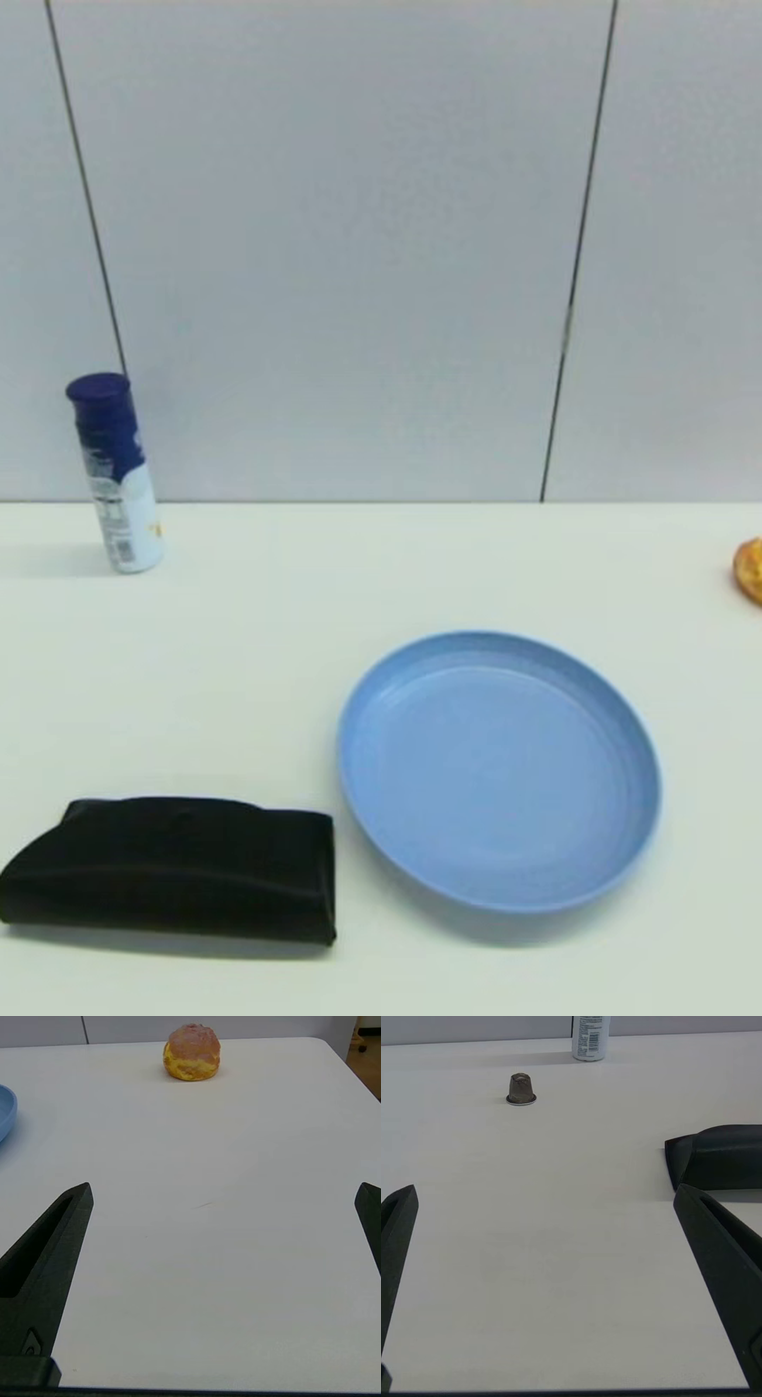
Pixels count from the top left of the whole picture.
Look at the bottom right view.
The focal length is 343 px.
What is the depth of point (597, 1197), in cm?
27.1
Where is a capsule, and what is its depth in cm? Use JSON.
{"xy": [521, 1089], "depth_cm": 38.6}
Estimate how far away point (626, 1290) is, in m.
0.206
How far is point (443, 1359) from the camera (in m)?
0.179
